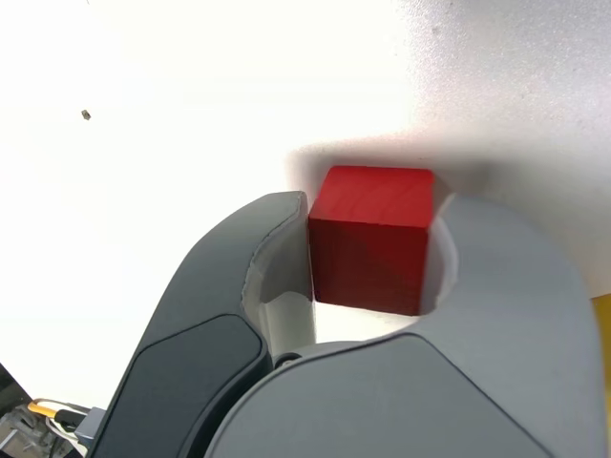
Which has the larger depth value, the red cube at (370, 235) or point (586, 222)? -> point (586, 222)
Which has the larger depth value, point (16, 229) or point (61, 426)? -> point (61, 426)
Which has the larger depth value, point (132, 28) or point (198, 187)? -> point (198, 187)
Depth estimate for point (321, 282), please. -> about 12.8 cm
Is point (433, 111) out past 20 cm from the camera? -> no
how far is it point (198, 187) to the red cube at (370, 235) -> about 10.0 cm
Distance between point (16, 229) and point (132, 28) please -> about 18.0 cm
